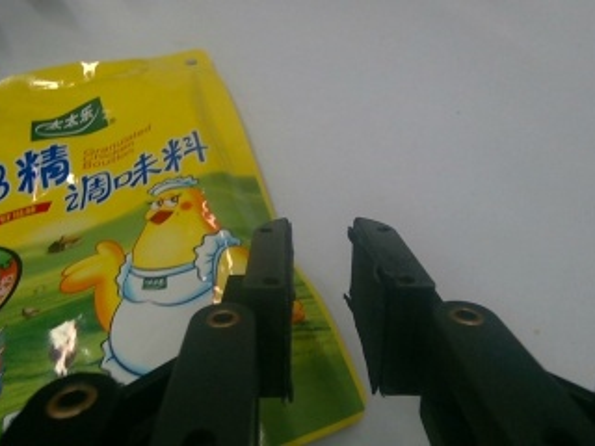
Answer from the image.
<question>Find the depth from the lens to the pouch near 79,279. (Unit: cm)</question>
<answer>I'd estimate 12.7 centimeters.</answer>
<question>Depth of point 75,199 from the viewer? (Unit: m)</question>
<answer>Close to 0.153 meters.</answer>
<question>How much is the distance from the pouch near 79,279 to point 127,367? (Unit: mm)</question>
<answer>Approximately 36 millimeters.</answer>
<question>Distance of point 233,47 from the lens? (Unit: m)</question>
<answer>0.238 meters, roughly.</answer>
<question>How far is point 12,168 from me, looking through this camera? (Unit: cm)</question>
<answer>Maybe 16.2 centimeters.</answer>
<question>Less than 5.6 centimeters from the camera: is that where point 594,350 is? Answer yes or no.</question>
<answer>No.</answer>
